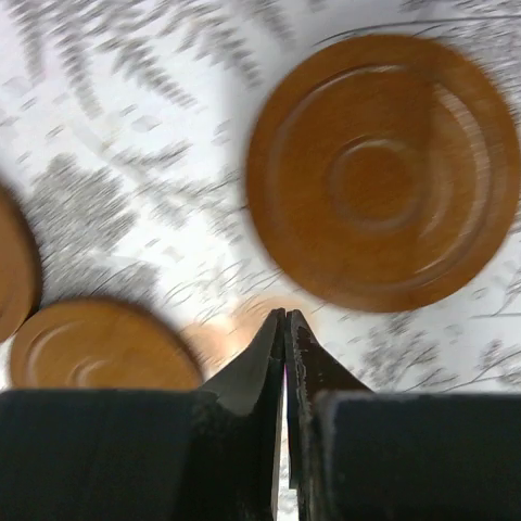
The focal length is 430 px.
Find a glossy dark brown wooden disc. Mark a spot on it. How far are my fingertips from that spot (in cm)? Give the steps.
Where the fingertips would meet: at (286, 318), depth ≈ 14.9 cm
Glossy dark brown wooden disc: at (384, 165), depth ≈ 16.7 cm
Forward = object depth − fingertip depth = 16.7 − 14.9 = 1.8 cm
Right of the fingertips ≈ 3.9 cm
Down from the fingertips ≈ -5.8 cm
Total distance = √(forward² + right² + down²) = √(1.8² + 3.9² + (-5.8)²) = 7.2 cm
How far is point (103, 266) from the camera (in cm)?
20.8
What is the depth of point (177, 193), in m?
0.19
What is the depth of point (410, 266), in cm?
17.7
